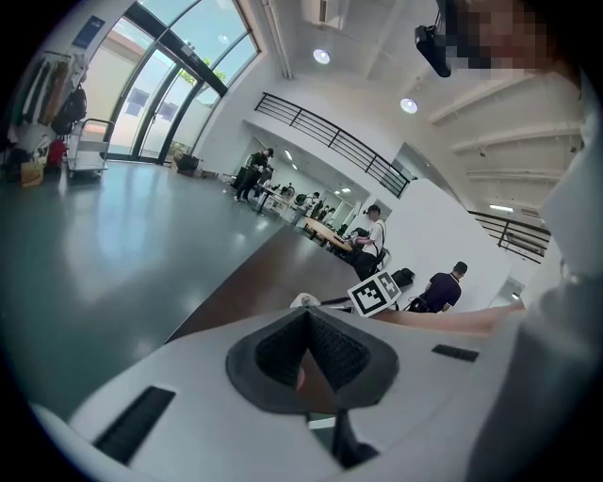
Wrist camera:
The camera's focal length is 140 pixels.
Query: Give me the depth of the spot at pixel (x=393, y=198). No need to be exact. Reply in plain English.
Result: Close to 4.6 meters.
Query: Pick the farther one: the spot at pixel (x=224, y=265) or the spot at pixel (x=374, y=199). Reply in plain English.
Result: That would be the spot at pixel (x=374, y=199).
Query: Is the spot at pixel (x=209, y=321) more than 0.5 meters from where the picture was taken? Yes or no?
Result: No
